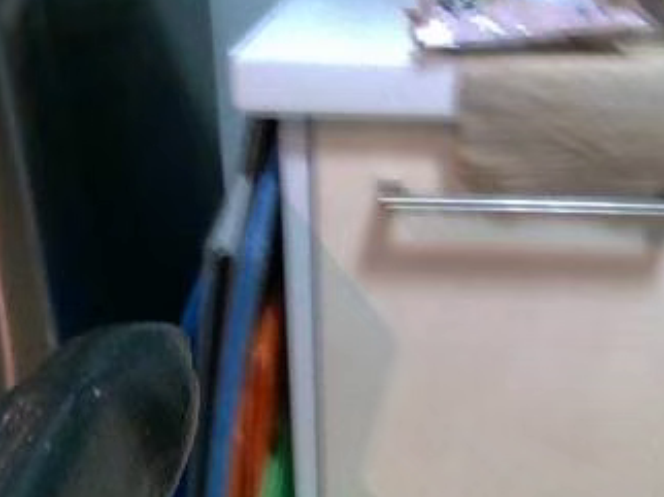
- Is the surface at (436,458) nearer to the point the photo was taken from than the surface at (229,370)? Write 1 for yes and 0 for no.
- 0
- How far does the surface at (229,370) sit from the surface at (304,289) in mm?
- about 115 millimetres
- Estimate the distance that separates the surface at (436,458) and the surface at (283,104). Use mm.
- about 295 millimetres
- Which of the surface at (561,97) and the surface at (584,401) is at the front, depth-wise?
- the surface at (561,97)
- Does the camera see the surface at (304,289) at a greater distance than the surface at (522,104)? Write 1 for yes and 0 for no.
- 1
